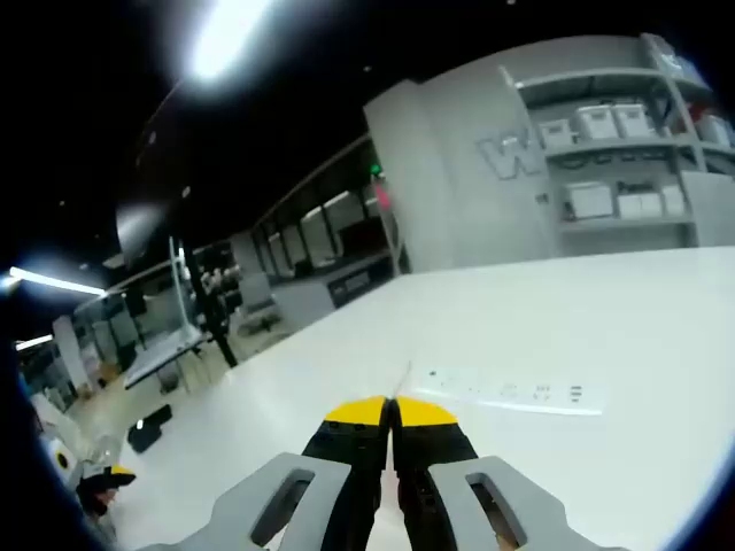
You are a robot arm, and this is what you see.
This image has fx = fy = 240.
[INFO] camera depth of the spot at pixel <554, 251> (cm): 201.4
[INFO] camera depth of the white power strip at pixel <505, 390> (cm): 25.4
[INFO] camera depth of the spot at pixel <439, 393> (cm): 29.6
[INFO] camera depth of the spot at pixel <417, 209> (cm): 251.8
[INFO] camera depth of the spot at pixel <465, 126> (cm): 208.6
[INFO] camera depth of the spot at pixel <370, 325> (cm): 60.9
